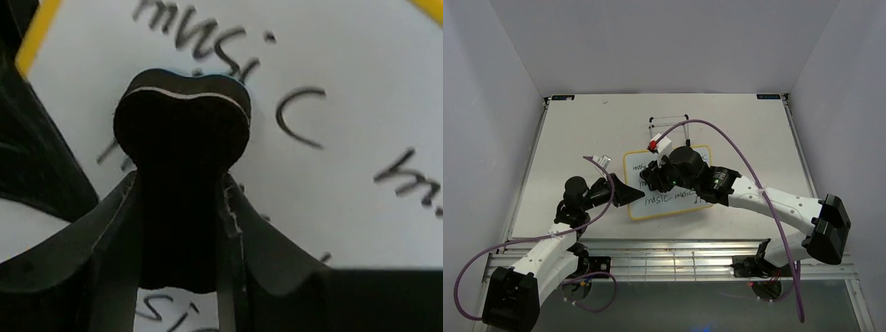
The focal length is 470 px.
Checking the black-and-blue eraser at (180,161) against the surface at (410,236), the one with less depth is the black-and-blue eraser at (180,161).
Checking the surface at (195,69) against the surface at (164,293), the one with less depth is the surface at (195,69).
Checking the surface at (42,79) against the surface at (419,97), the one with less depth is the surface at (419,97).
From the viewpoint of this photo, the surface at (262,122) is 153 millimeters away.
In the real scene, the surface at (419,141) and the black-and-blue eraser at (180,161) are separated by 75 millimeters, point to point.
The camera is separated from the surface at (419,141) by 149 millimeters.
